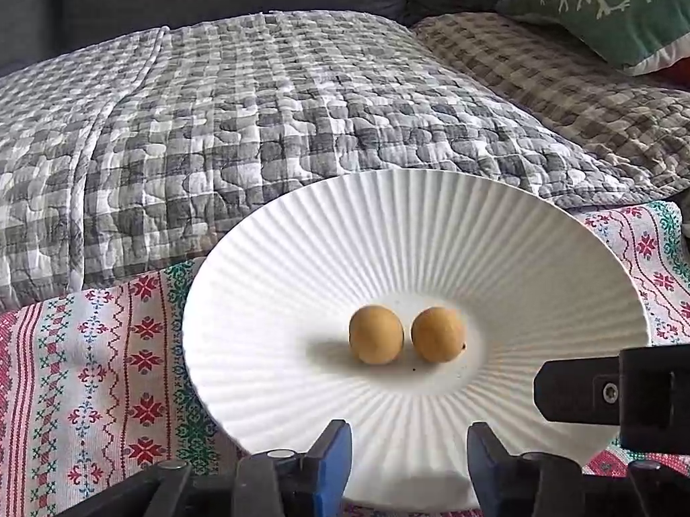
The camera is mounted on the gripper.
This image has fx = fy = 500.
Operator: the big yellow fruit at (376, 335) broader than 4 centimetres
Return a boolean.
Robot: False
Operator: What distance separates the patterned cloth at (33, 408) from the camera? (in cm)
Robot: 19.8 centimetres.
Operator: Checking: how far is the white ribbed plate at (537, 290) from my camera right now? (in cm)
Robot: 25.4 centimetres.
